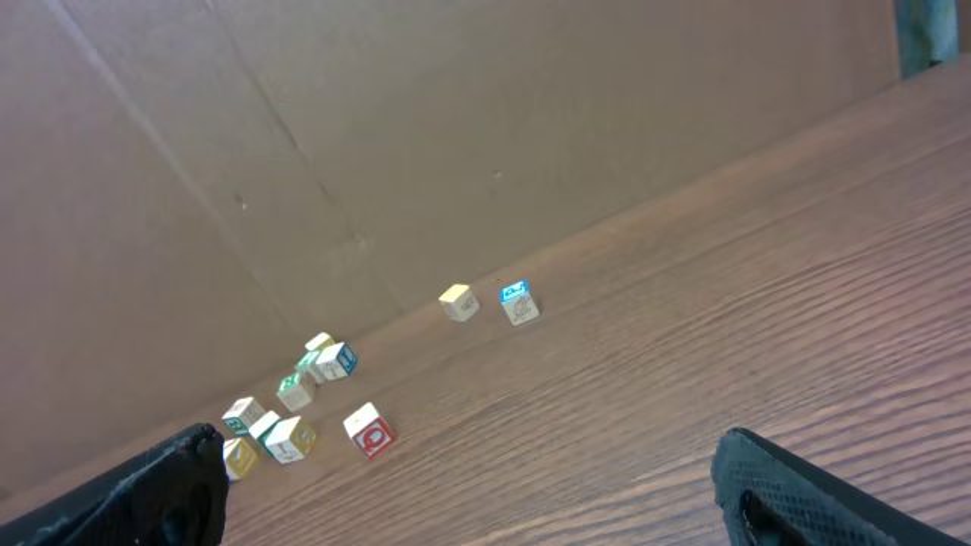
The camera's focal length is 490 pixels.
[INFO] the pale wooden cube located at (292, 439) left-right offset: left by 7.2 in
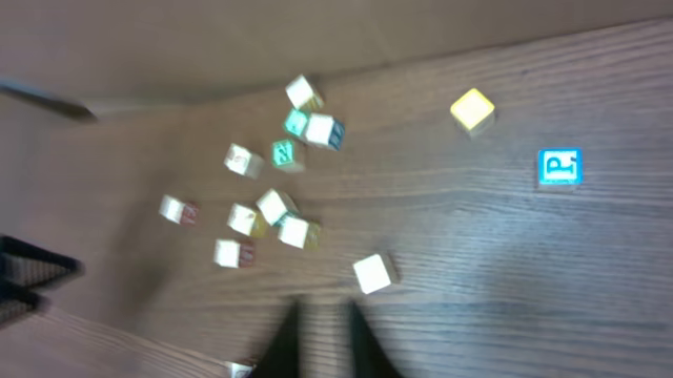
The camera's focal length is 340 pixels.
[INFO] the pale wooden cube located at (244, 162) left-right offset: left by 4.6 in
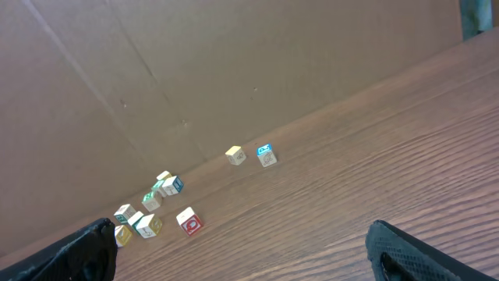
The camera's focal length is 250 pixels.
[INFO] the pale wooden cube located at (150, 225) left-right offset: left by 7.2 in
